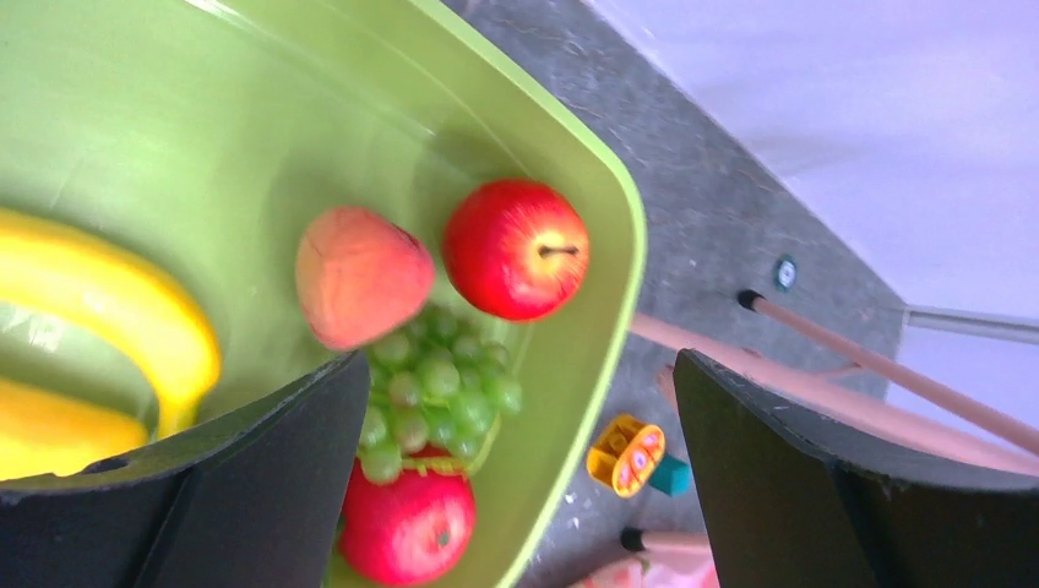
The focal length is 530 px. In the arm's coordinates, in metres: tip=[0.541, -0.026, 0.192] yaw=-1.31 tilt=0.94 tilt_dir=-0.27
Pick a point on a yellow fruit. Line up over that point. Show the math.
Yellow fruit: pixel (74, 278)
Spot straight below the gripper: (378, 313)
Error right in the image ≈ -0.109 m
Error up in the image ≈ 0.019 m
Image right, in the arm's axes = (cos(yaw), sin(yaw)) = (cos(-1.31), sin(-1.31)) = (0.258, -0.966)
Image up, in the arm's axes = (-sin(yaw), cos(yaw)) = (0.966, 0.258)
Move = error right · image right + error up · image up = -0.109 · (0.258, -0.966) + 0.019 · (0.966, 0.258) = (-0.010, 0.110) m
New position = tip + move = (0.541, -0.026) + (-0.010, 0.110) = (0.531, 0.084) m
Length of the move = √((-0.010)² + 0.110²) = 0.110 m
Lined up to begin with (within 0.02 m)? 0.110 ≥ 0.02, so no
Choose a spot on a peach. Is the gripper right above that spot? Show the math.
Peach: pixel (362, 262)
Spot straight below the gripper: (378, 313)
Error right in the image ≈ -0.006 m
Error up in the image ≈ 0.022 m
Image right, in the arm's axes = (cos(yaw), sin(yaw)) = (cos(-1.31), sin(-1.31)) = (0.258, -0.966)
Image up, in the arm's axes = (-sin(yaw), cos(yaw)) = (0.966, 0.258)
Move = error right · image right + error up · image up = -0.006 · (0.258, -0.966) + 0.022 · (0.966, 0.258) = (0.020, 0.011) m
New position = tip + move = (0.541, -0.026) + (0.020, 0.011) = (0.561, -0.015) m
Length of the move = √(0.020² + 0.011²) = 0.023 m
Lined up (within 0.02 m)? 0.023 ≥ 0.02, so no
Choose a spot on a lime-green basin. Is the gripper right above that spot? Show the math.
Lime-green basin: pixel (207, 119)
Spot straight below the gripper: (378, 313)
Error right in the image ≈ -0.059 m
Error up in the image ≈ 0.088 m
Image right, in the arm's axes = (cos(yaw), sin(yaw)) = (cos(-1.31), sin(-1.31)) = (0.258, -0.966)
Image up, in the arm's axes = (-sin(yaw), cos(yaw)) = (0.966, 0.258)
Move = error right · image right + error up · image up = -0.059 · (0.258, -0.966) + 0.088 · (0.966, 0.258) = (0.070, 0.080) m
New position = tip + move = (0.541, -0.026) + (0.070, 0.080) = (0.611, 0.054) m
Length of the move = √(0.070² + 0.080²) = 0.106 m
Lined up (within 0.02 m)? 0.106 ≥ 0.02, so no
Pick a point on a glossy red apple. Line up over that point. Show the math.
Glossy red apple: pixel (517, 251)
Spot straight below the gripper: (378, 313)
Error right in the image ≈ 0.067 m
Error up in the image ≈ 0.027 m
Image right, in the arm's axes = (cos(yaw), sin(yaw)) = (cos(-1.31), sin(-1.31)) = (0.258, -0.966)
Image up, in the arm's axes = (-sin(yaw), cos(yaw)) = (0.966, 0.258)
Move = error right · image right + error up · image up = 0.067 · (0.258, -0.966) + 0.027 · (0.966, 0.258) = (0.043, -0.058) m
New position = tip + move = (0.541, -0.026) + (0.043, -0.058) = (0.584, -0.084) m
Length of the move = √(0.043² + (-0.058)²) = 0.072 m
Lined up to begin with (within 0.02 m)? 0.072 ≥ 0.02, so no
